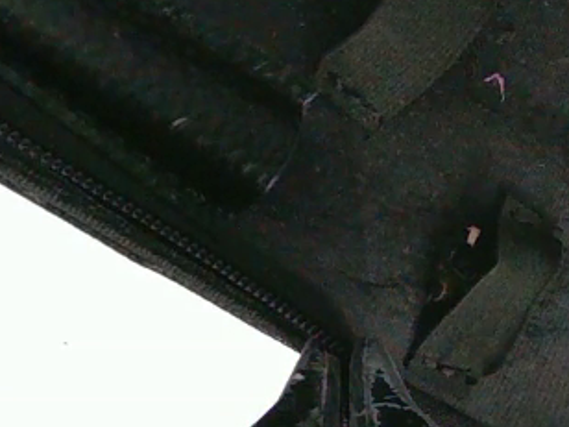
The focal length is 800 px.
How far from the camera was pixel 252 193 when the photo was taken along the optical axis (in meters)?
0.137

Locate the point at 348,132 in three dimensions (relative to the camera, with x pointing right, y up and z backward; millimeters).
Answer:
(12, 15, -145)

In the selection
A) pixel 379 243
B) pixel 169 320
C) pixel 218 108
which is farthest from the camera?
pixel 169 320

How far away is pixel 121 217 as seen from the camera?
0.130 metres

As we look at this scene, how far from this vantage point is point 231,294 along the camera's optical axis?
140 mm

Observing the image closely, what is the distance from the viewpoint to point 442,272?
158 mm

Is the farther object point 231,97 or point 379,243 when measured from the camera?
point 379,243

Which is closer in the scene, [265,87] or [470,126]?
[265,87]

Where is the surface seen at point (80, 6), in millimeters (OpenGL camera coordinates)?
(-30, 31, -123)

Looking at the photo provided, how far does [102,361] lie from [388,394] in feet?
0.451

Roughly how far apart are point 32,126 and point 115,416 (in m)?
0.138

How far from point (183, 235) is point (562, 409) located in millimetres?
101

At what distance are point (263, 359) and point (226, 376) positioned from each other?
0.012m

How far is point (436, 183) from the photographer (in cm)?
15.5

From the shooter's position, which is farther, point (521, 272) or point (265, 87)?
point (521, 272)

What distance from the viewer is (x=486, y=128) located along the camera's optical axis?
0.156m

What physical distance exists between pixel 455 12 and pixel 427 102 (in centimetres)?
1.7

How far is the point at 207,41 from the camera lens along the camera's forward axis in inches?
5.19

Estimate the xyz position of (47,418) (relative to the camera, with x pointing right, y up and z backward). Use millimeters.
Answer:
(-70, -61, -240)

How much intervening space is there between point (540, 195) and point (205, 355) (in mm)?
109

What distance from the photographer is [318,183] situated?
145mm

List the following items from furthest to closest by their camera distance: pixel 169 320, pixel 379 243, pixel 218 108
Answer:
1. pixel 169 320
2. pixel 379 243
3. pixel 218 108

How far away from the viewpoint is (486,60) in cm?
15.3
